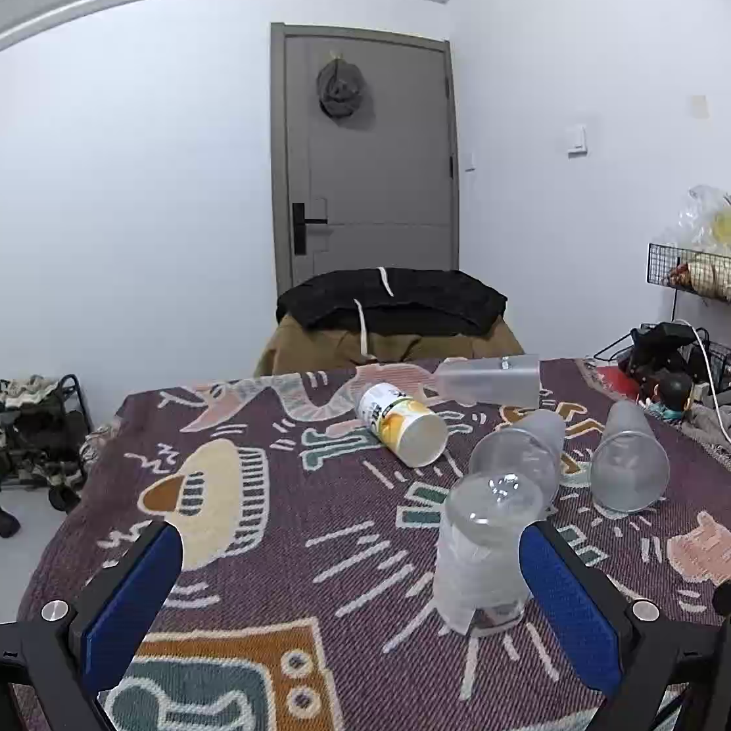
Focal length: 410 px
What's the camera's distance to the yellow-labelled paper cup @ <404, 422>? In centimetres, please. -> About 41.9 centimetres from the camera.
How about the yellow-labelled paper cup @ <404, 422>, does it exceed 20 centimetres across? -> no
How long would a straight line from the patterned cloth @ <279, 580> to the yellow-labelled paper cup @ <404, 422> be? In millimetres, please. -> I'd say 206 millimetres.
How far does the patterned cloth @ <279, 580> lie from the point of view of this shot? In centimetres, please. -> About 29.4 centimetres.
